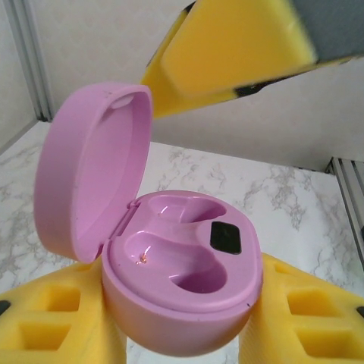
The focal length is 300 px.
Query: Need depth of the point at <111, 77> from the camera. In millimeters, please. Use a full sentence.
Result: Measured from the camera, the point at <111, 77> is 691 millimeters away.
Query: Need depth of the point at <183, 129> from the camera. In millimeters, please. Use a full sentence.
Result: Measured from the camera, the point at <183, 129> is 743 millimeters away.
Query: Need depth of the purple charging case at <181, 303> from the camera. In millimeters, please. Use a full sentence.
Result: Measured from the camera, the purple charging case at <181, 303> is 60 millimeters away.
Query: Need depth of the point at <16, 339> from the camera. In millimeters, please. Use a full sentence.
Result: Measured from the camera, the point at <16, 339> is 55 millimeters away.
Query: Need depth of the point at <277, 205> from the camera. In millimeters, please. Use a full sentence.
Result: Measured from the camera, the point at <277, 205> is 564 millimeters away.
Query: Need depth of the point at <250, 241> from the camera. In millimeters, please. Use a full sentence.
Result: Measured from the camera, the point at <250, 241> is 83 millimeters away.
